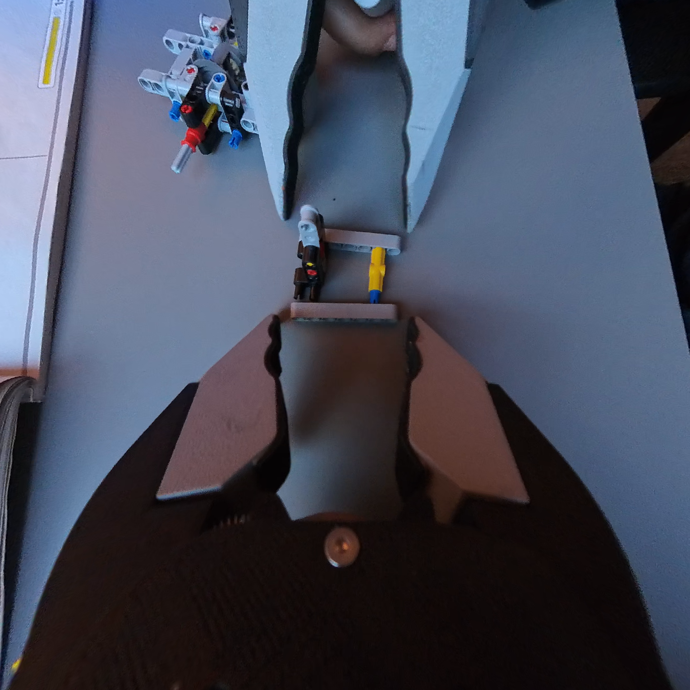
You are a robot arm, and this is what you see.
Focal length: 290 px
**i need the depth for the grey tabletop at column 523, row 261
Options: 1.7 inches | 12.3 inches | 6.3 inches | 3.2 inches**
6.3 inches

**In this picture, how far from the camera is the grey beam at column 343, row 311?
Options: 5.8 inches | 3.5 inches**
5.8 inches

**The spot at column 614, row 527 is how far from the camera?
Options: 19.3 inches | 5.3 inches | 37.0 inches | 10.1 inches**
5.3 inches

